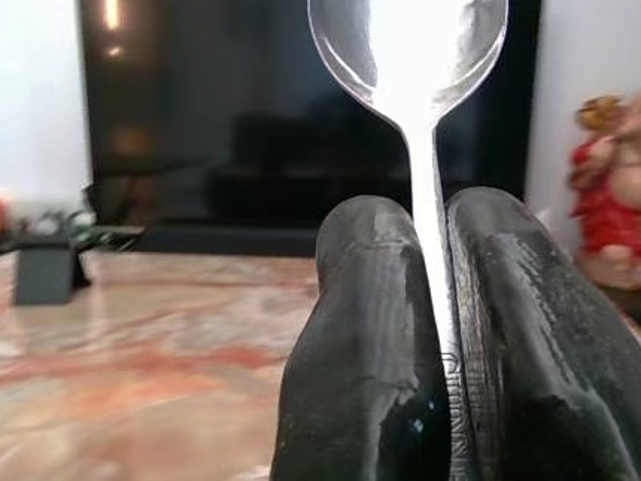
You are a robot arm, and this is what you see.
lens-to-pixel [400, 91] distance - 11.7 cm
pixel [9, 393] depth - 50.7 cm
pixel [122, 471] camera depth - 39.8 cm
pixel [136, 443] depth estimate - 43.0 cm
d(pixel [400, 91], pixel [9, 393]) - 49.7 cm
